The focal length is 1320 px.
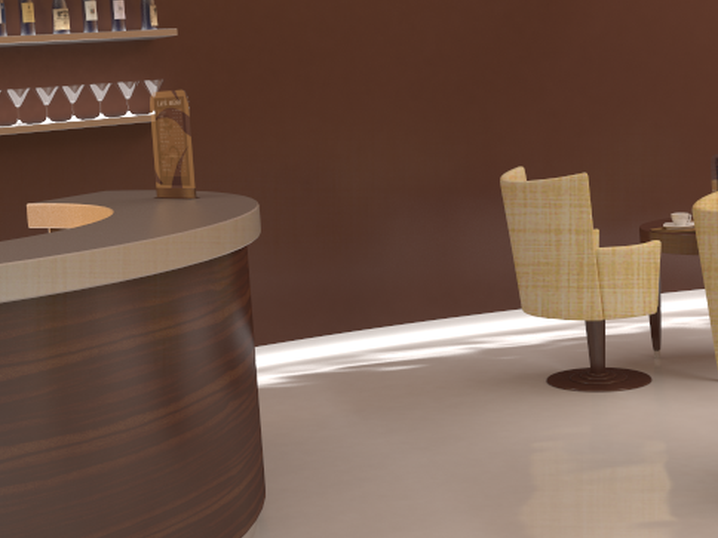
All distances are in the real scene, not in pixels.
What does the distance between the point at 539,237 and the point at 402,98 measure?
5.52ft

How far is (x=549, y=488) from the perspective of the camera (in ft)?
15.9

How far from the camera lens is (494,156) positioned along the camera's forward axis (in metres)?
7.71

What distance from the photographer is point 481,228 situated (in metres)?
7.73

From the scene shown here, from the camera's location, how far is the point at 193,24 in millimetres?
6818

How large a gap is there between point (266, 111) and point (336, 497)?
2.82 meters

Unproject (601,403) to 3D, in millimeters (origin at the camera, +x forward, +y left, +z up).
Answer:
(6009, -1053, -586)

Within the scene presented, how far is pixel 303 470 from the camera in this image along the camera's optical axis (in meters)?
5.21

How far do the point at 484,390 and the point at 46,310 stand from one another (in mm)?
3283

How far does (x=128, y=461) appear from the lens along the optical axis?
3.66 m

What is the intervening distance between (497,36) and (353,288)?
66.1 inches

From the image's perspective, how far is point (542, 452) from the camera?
5302 mm

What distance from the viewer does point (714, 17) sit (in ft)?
26.3

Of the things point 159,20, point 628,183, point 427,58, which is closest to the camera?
point 159,20

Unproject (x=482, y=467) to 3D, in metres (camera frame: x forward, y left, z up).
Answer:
(5.14, -0.46, -0.75)

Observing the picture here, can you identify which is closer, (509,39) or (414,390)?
(414,390)

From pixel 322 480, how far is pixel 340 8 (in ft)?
10.3

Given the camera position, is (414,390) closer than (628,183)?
Yes

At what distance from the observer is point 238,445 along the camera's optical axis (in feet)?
13.8

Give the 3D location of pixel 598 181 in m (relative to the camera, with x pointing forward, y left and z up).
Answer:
(7.93, -1.40, 0.52)

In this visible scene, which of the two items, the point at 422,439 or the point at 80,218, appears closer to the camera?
the point at 80,218

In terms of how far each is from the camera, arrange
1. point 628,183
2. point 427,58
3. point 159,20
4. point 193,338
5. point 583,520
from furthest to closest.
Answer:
point 628,183, point 427,58, point 159,20, point 583,520, point 193,338

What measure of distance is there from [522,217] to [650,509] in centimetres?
188
